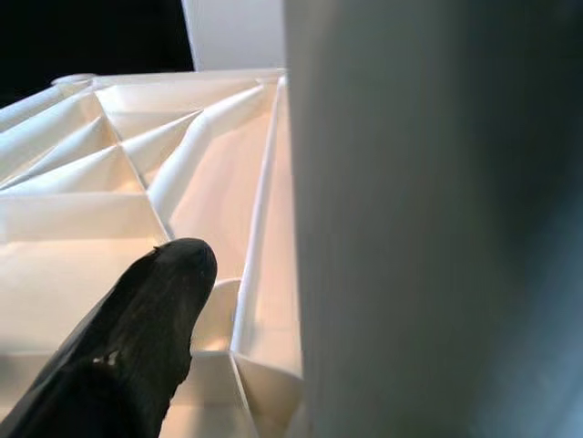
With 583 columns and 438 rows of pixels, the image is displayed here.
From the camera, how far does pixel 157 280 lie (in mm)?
73

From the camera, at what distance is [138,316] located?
6.4cm

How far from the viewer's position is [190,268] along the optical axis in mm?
84

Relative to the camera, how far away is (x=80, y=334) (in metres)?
0.06

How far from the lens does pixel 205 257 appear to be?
0.09m

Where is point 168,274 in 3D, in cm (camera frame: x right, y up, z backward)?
(-2.5, -1.2, -7.6)

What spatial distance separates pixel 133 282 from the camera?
2.78 inches

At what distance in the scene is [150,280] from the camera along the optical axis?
0.237 feet

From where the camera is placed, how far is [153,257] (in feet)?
0.27

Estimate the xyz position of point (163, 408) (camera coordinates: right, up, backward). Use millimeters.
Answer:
(-23, -35, -66)

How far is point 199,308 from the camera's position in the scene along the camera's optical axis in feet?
0.28

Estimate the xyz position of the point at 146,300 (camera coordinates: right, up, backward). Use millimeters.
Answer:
(-26, -16, -67)
